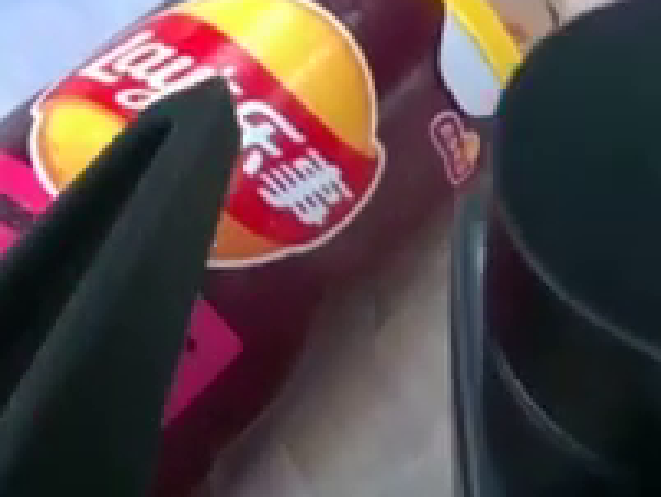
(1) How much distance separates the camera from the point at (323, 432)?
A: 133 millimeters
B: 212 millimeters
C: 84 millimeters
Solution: B
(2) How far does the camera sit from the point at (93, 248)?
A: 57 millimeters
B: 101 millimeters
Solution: B
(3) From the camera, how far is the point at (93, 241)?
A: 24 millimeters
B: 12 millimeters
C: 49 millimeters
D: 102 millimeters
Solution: D
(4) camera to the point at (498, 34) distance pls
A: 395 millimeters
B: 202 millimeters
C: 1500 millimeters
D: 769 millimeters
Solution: B
